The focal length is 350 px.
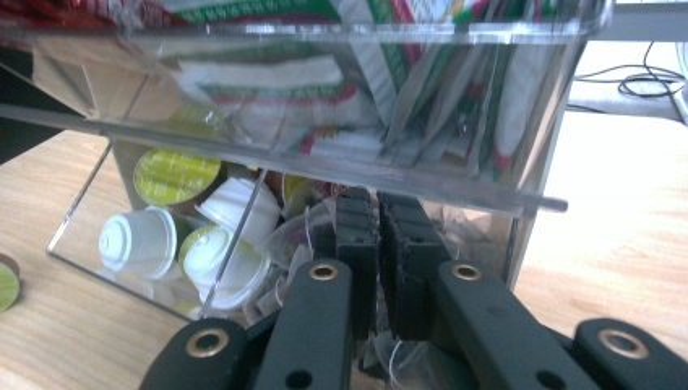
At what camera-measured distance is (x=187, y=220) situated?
0.253m

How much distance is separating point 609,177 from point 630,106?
164.6 cm

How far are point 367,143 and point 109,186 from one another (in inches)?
7.91

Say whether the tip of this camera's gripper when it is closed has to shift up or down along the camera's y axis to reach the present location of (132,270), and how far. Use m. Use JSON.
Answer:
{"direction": "down", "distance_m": 0.039}

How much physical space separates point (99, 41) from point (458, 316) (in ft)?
0.455

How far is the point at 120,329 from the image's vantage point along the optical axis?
261 millimetres

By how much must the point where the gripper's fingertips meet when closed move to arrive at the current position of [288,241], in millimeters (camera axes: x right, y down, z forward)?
(-40, 18, 90)

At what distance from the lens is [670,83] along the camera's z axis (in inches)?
62.84

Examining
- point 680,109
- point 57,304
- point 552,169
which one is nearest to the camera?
point 57,304

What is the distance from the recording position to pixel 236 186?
0.685 feet

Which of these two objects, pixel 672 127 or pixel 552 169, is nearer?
pixel 552 169

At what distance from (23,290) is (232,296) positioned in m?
0.234

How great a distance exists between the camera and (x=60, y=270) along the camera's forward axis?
1.035 feet

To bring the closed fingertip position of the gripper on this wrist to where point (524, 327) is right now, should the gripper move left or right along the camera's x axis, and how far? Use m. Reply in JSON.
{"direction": "right", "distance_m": 0.020}

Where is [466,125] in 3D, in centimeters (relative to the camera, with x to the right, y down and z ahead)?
(4.7, -2.6, 13.2)

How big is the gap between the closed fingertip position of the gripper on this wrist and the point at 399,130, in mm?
41

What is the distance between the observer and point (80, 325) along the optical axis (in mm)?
268

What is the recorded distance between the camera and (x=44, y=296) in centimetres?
29.5

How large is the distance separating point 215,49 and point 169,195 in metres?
0.134

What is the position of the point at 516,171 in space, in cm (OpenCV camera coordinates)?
(4.9, -0.7, 9.9)

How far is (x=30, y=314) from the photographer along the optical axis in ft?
0.926

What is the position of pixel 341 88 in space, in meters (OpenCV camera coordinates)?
(0.000, -0.034, 0.112)

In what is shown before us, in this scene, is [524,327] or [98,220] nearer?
[524,327]

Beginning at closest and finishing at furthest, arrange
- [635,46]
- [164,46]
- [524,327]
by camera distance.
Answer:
[524,327] < [164,46] < [635,46]

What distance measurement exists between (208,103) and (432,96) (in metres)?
0.088

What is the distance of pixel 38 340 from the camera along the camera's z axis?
263 millimetres

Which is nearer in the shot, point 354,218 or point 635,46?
point 354,218
